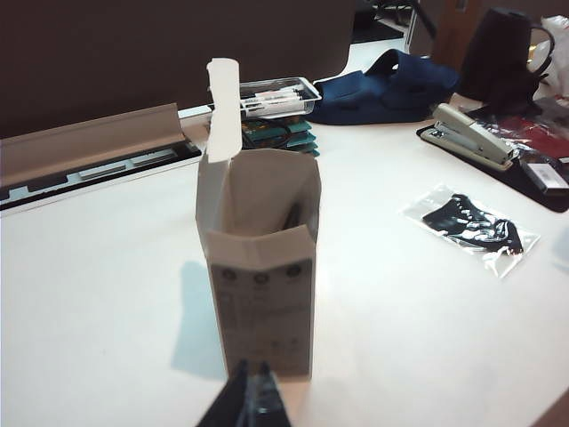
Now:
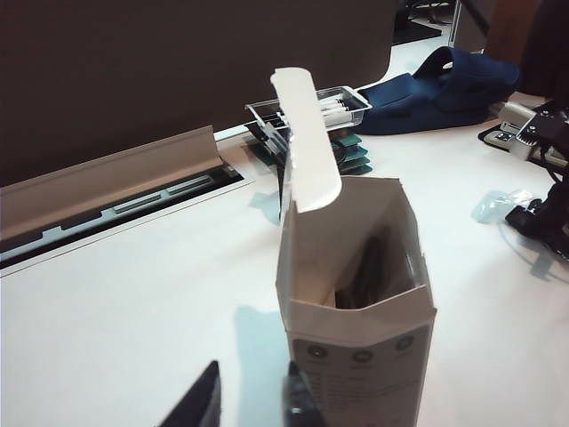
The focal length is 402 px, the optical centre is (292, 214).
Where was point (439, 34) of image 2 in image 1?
[401, 36]
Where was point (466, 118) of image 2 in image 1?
[407, 116]
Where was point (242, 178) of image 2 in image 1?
[201, 153]
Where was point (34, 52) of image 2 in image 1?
[12, 23]
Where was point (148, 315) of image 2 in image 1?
[104, 264]
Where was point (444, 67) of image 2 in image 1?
[393, 67]
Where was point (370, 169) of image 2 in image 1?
[317, 154]
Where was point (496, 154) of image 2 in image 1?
[429, 149]
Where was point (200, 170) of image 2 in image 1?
[163, 144]
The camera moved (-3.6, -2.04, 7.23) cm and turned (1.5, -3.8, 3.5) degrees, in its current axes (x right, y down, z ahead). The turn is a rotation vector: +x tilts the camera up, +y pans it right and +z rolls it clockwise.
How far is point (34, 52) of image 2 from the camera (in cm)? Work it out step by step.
In image 1: (12, 23)
Lens distortion: small
Corrected for the turn = (12, 23) rotated by (-1.5, 3.8, -3.5) degrees = (43, 59)
Shift in x = 43 - 34 = 9 px, too small to triangulate
Estimated depth: about 50.3 cm
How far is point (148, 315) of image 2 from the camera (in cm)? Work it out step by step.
In image 1: (104, 264)
Lens distortion: small
Corrected for the turn = (104, 264) rotated by (-1.5, 3.8, -3.5) degrees = (138, 284)
Shift in y = 284 - 315 = -31 px
Pixels from centre = 284 - 214 = 70 px
Depth = (focal length * move down - pixels from centre * move ahead) / shift = (402 * (-2.04) - 70 * 7.23) / (-31) = (-820.08 - 506.1) / (-31) = -1326.18 / (-31) = 42.8 cm
